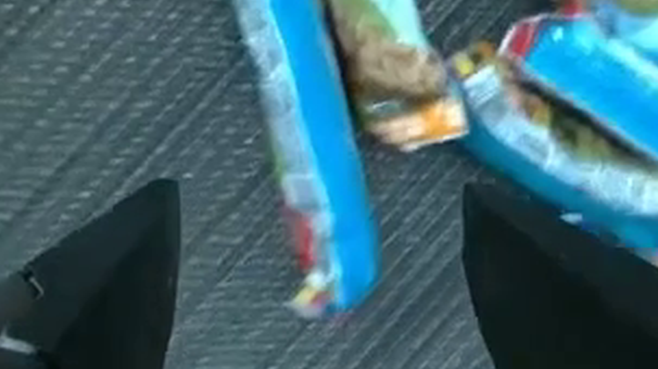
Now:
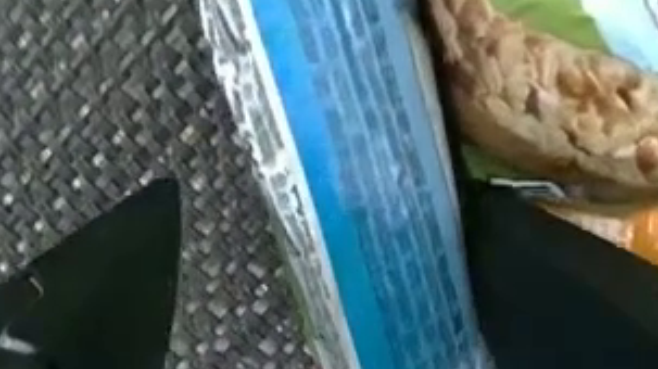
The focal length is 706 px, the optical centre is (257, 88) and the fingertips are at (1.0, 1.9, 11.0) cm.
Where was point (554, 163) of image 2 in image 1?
[392, 88]
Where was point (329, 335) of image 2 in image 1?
[297, 169]
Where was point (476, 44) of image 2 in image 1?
[356, 44]
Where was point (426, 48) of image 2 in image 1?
[335, 49]
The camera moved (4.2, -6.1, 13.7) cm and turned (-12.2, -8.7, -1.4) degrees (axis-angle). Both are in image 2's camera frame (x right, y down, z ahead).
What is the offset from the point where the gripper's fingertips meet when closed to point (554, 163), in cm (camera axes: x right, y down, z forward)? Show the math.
Same point in image 1: (392, 88)
Lens distortion: small
Corrected for the turn = (392, 88) rotated by (12.2, 8.7, 1.4) degrees = (514, -63)
Disparity in y = -63 - 163 = -226 px
Pixels from centre = -63 - 88 = -151 px
Depth = (focal length * move down - pixels from centre * move ahead) / disparity = (706 * (-6.1) - (-151) * 13.7) / (-226) = (-4306.6 - (-2068.7)) / (-226) = -2237.9 / (-226) = 9.9 cm
Right of the camera = (x - centre x) * depth / focal length = (554 - 257) * 9.9 / 706 = 4.2 cm
Down from the camera = (y - centre y) * depth / focal length = (163 - 88) * 9.9 / 706 = 1.1 cm
Offset = (right, down, depth) - fingertips = (4.2, 1.1, 9.9) - (1.0, 1.9, 11.0) = (3.2, -0.8, -1.1) cm
Would the fingertips close on that exact spot? maybe
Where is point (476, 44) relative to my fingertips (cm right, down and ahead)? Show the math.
Same point in image 1: (356, 44)
Lens distortion: small
Corrected for the turn = (356, 44) rotated by (12.2, 8.7, 1.4) degrees = (478, -112)
Disparity in y = -112 - 44 = -156 px
Pixels from centre = -112 - 88 = -200 px
Depth = (focal length * move down - pixels from centre * move ahead) / disparity = (706 * (-6.1) - (-200) * 13.7) / (-156) = (-4306.6 - (-2740)) / (-156) = -1566.6 / (-156) = 10.0 cm
Right of the camera = (x - centre x) * depth / focal length = (476 - 257) * 10.0 / 706 = 3.1 cm
Down from the camera = (y - centre y) * depth / focal length = (44 - 88) * 10.0 / 706 = -0.6 cm
Offset = (right, down, depth) - fingertips = (3.1, -0.6, 10.0) - (1.0, 1.9, 11.0) = (2.1, -2.5, -1.0) cm
Would the fingertips close on that exact spot? no
